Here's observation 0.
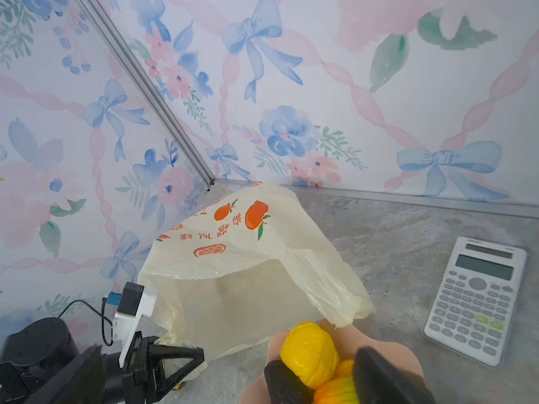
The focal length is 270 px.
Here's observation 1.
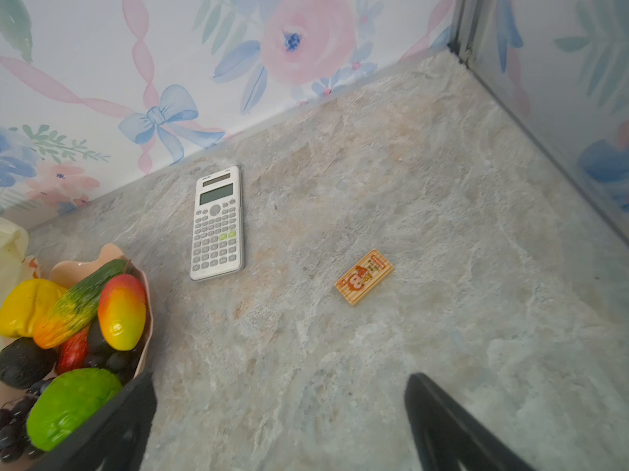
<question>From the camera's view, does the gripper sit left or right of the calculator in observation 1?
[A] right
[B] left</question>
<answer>A</answer>
